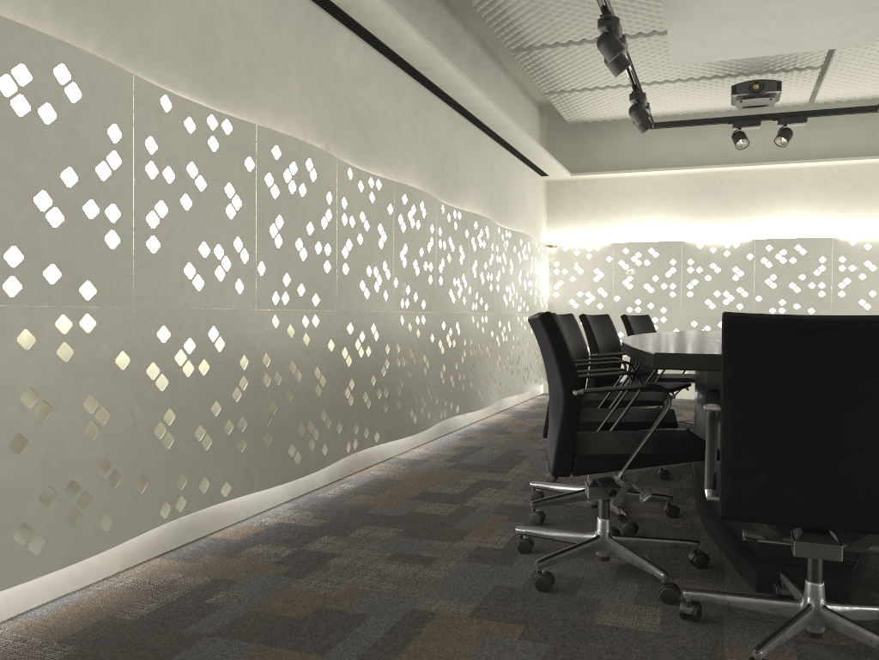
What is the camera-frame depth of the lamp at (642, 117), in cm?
475.3
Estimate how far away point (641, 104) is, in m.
4.481
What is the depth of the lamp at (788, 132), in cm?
505.1
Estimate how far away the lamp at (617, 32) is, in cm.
341.4
